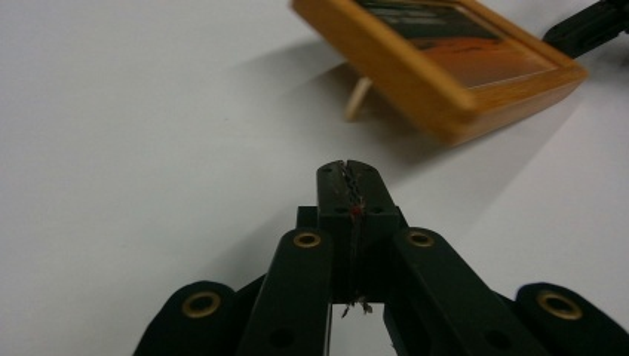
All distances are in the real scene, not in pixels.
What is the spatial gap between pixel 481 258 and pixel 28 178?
0.217 metres

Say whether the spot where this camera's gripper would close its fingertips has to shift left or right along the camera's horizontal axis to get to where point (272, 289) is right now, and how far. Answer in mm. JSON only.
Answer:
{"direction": "left", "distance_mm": 17}

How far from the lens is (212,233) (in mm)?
145

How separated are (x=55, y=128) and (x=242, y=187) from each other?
0.107 m

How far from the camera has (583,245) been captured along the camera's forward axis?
0.160m

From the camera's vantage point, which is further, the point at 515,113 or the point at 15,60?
the point at 15,60

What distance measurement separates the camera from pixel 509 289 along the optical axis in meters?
0.144

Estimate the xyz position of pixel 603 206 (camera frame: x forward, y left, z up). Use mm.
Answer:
(175, -158, -16)

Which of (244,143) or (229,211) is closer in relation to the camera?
(229,211)

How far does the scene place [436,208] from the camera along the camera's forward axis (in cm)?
16.5

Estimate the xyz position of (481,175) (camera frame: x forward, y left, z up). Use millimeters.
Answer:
(180, -93, 1)

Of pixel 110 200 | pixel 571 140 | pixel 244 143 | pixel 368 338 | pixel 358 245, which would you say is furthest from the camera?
pixel 571 140

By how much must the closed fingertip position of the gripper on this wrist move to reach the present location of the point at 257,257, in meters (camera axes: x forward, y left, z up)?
(0.028, 0.035, -0.027)

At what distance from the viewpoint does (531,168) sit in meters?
0.186

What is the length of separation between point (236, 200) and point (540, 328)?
0.128 meters

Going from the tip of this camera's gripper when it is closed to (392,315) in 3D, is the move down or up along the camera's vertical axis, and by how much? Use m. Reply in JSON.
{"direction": "down", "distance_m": 0.025}

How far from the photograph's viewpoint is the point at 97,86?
0.621 ft

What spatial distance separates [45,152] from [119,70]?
0.068 m

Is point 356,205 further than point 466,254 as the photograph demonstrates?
No

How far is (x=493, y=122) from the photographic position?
14.7cm

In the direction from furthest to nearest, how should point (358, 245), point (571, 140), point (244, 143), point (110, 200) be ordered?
point (571, 140), point (244, 143), point (110, 200), point (358, 245)

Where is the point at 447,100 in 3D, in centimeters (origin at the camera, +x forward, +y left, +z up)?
(12.2, -5.1, 3.0)

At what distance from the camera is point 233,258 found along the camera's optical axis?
0.140 metres

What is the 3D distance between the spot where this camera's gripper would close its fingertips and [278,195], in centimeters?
5.4

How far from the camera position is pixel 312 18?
0.161 metres

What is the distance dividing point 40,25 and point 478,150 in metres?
0.296

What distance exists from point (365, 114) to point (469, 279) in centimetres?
14.9
